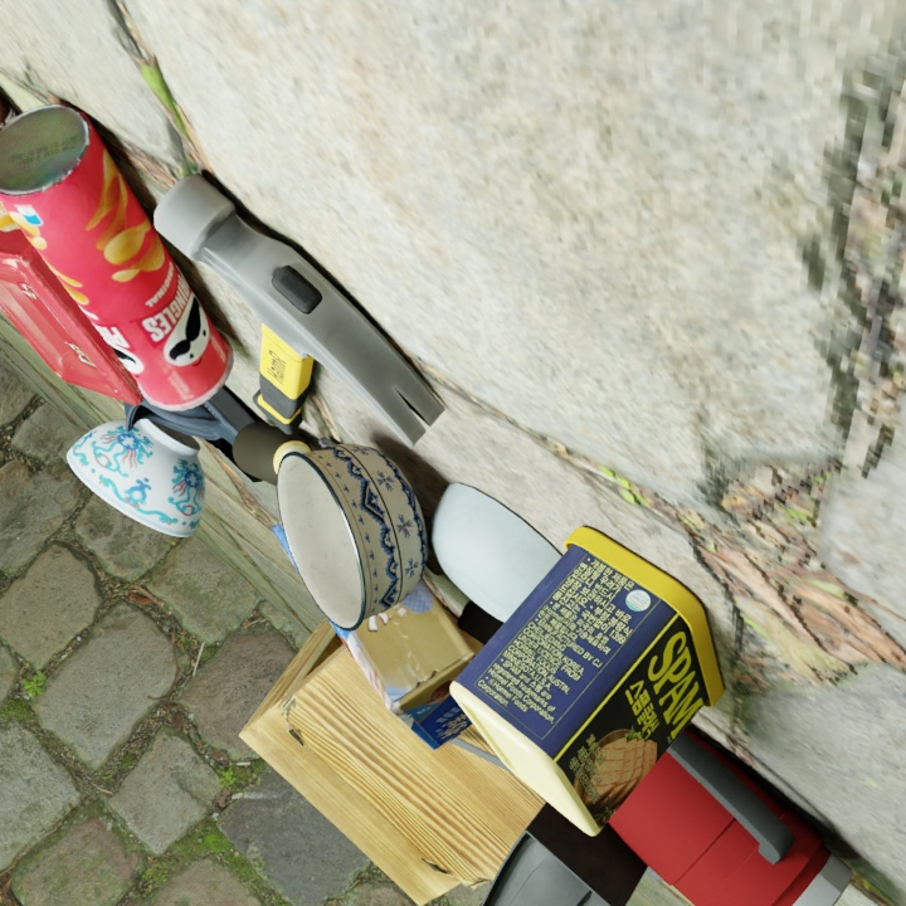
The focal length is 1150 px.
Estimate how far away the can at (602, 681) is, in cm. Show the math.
Edges: (676, 579), (516, 776)
Physical size ≈ 12.8 cm
Size in the image = √((676 − 516)² + (776 − 579)²) = 254 px
Depth = focal length × physical size / size in the image = 1150 × 12.8 / 254 = 58.0 cm
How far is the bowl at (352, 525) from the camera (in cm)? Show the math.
Edges: (352, 443), (352, 630)
Physical size ≈ 11.5 cm
Size in the image = 630 − 443 = 187 px
Depth = focal length × physical size / size in the image = 1150 × 11.5 / 187 = 70.7 cm
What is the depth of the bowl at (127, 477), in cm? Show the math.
Edges: (70, 446), (200, 518)
Physical size ≈ 14.3 cm
Size in the image = √((200 − 70)² + (518 − 446)²) = 149 px
Depth = focal length × physical size / size in the image = 1150 × 14.3 / 149 = 110.4 cm
